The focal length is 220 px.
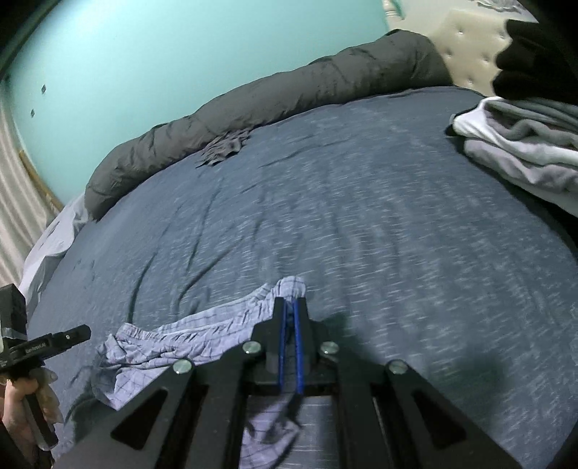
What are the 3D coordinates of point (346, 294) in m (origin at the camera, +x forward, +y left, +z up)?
(0.201, -0.052, -0.040)

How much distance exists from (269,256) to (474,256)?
8.96 inches

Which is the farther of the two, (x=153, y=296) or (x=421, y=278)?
(x=153, y=296)

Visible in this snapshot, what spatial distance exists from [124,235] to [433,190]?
0.69 metres

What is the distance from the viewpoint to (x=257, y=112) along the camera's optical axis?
66.5 centimetres

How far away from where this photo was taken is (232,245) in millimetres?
302

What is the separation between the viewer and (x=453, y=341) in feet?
0.43

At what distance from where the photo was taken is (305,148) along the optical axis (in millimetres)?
445

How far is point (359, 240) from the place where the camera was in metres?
0.24

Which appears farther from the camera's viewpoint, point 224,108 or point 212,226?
point 224,108

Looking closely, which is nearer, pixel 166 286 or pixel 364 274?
pixel 364 274

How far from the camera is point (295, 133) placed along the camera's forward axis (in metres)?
0.54

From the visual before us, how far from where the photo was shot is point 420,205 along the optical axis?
0.781 ft

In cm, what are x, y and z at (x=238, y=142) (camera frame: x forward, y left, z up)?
(61.1, 15.3, 32.7)

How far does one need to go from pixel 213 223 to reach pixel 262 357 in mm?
314

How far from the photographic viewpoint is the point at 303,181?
355 millimetres

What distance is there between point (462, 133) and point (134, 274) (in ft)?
2.04
